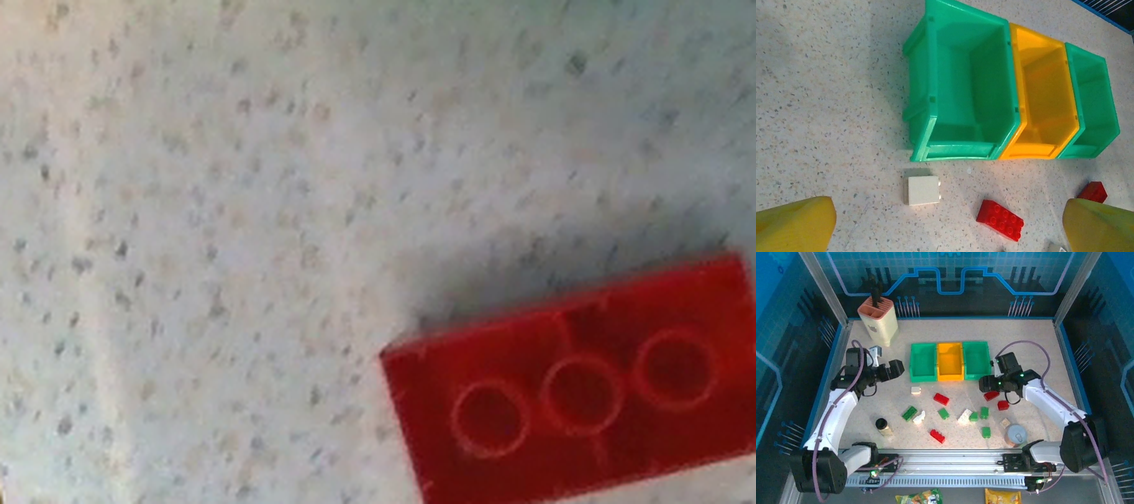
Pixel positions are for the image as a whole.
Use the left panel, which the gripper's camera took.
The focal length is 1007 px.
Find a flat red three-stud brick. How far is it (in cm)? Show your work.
Location: (584, 382)
Opposite edges: (562, 298), (612, 486)
Size in pixels = sqrt((612 - 562)^2 + (486 - 298)^2) = 195 px
True size ≈ 3.3 cm
Distance from the camera = focal length * true size / size in pixels = 1007 * 3.3 / 195 = 17.0 cm
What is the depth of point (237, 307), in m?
0.205
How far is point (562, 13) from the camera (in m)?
0.193
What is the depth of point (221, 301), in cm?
20.5
